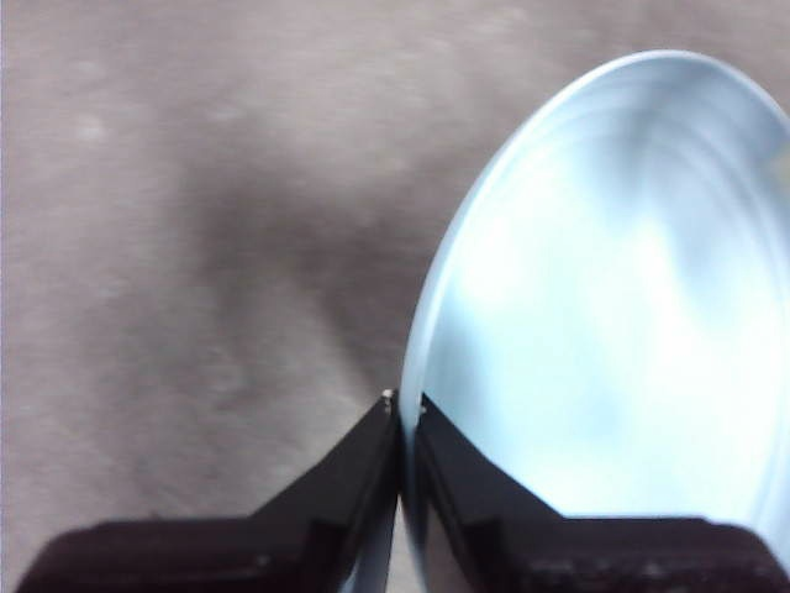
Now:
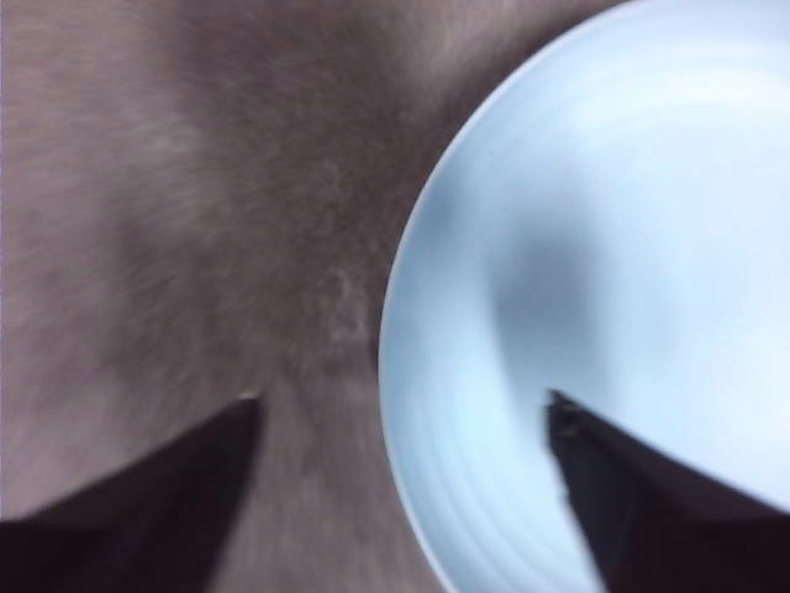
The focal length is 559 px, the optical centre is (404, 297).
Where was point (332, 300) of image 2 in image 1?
[214, 366]
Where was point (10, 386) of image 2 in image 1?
[5, 460]
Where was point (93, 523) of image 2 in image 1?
on the gripper
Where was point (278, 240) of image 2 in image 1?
[175, 335]
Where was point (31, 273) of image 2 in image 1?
[15, 385]
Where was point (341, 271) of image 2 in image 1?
[218, 347]
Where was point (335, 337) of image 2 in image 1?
[219, 389]
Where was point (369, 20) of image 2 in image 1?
[217, 199]
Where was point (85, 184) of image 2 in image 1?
[47, 323]
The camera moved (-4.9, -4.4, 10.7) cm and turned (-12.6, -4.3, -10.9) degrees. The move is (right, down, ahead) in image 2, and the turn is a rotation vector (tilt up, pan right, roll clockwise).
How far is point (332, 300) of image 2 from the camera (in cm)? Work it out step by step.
In image 1: (214, 366)
Lens distortion: small
With the camera's turn undone = (214, 366) rotated by (12.6, 4.3, 10.9) degrees = (261, 210)
Parallax in y = 210 - 300 = -90 px
Pixels from centre = 210 - 297 = -87 px
Depth = (focal length × move down - pixels from centre × move ahead) / parallax = (559 × (-4.4) - (-87) × 10.7) / (-90) = (-2459.6 - (-930.9)) / (-90) = -1528.7 / (-90) = 17.0 cm
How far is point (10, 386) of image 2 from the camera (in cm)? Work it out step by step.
In image 1: (5, 460)
Lens distortion: small
With the camera's turn undone = (5, 460) rotated by (12.6, 4.3, 10.9) degrees = (63, 261)
Parallax in y = 261 - 386 = -125 px
Pixels from centre = 261 - 297 = -36 px
Depth = (focal length × move down - pixels from centre × move ahead) / parallax = (559 × (-4.4) - (-36) × 10.7) / (-125) = (-2459.6 - (-385.2)) / (-125) = -2074.4 / (-125) = 16.6 cm
